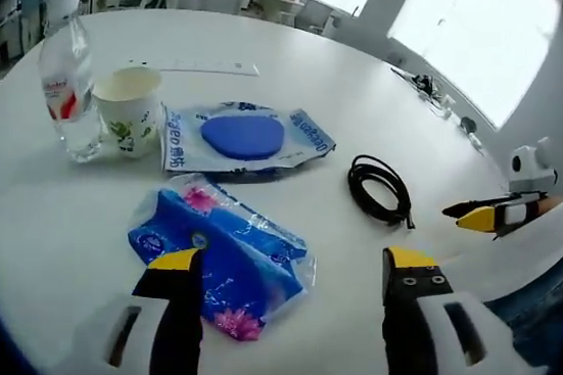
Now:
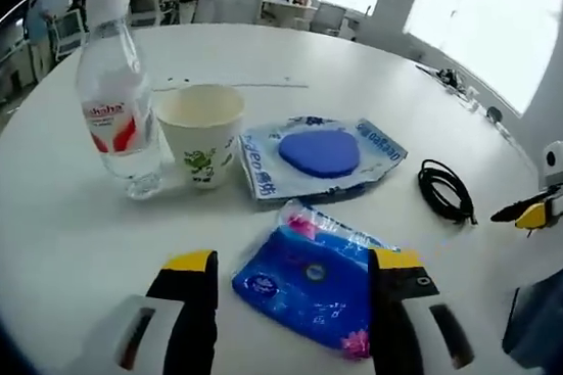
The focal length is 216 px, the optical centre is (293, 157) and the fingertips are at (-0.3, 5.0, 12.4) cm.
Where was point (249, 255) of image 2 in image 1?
[143, 215]
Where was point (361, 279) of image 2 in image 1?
[245, 257]
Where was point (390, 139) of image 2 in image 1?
[321, 130]
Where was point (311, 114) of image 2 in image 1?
[244, 101]
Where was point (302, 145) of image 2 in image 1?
[225, 127]
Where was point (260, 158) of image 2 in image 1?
[179, 135]
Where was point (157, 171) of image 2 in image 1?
[96, 139]
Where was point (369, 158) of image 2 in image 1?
[292, 146]
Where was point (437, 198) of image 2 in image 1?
[368, 196]
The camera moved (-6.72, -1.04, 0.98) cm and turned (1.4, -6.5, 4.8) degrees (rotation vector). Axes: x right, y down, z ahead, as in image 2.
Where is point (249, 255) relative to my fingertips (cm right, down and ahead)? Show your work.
Match in image 1: (143, 215)
Lens distortion: too large to triangulate
Estimated depth ≈ 15.9 cm
Right of the camera ≈ -3.5 cm
Down from the camera ≈ 7.9 cm
Offset = (right, down, depth) - fingertips = (-3.5, 7.9, 15.9) - (-0.3, 5.0, 12.4) = (-3.2, 2.9, 3.5) cm
Between the fingers? no
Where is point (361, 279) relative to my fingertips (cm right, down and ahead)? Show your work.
Match in image 1: (245, 257)
Lens distortion: too large to triangulate
Estimated depth ≈ 13.8 cm
Right of the camera ≈ 5.1 cm
Down from the camera ≈ 9.2 cm
Offset = (right, down, depth) - fingertips = (5.1, 9.2, 13.8) - (-0.3, 5.0, 12.4) = (5.4, 4.2, 1.4) cm
Between the fingers? no
